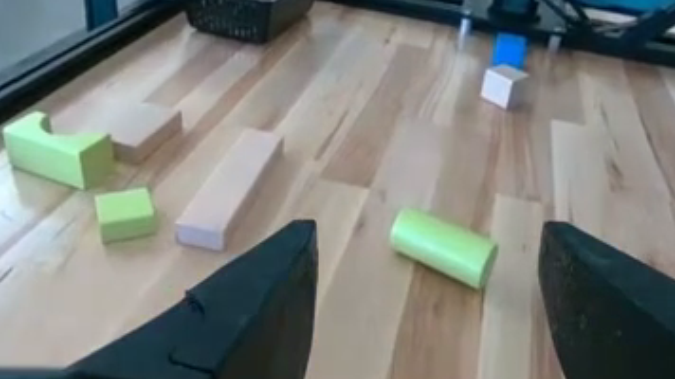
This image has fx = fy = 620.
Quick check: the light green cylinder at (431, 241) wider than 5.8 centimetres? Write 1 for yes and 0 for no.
0

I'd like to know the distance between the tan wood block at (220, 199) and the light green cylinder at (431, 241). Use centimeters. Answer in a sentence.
Between the tan wood block at (220, 199) and the light green cylinder at (431, 241), the distance is 13.7 centimetres.

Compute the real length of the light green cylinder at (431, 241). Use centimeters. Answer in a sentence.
From one end to the other, the light green cylinder at (431, 241) is roughly 6.4 centimetres.

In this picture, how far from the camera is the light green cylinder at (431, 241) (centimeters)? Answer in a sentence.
Measured from the camera, the light green cylinder at (431, 241) is 37.0 centimetres away.

